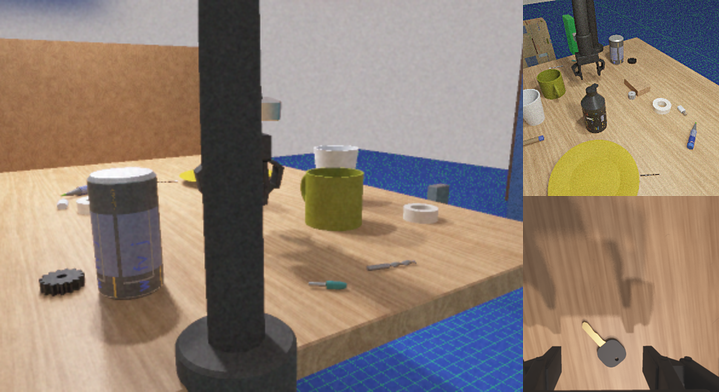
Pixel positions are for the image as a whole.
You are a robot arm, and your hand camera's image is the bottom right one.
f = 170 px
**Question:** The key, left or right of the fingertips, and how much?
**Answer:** 0.5 cm right

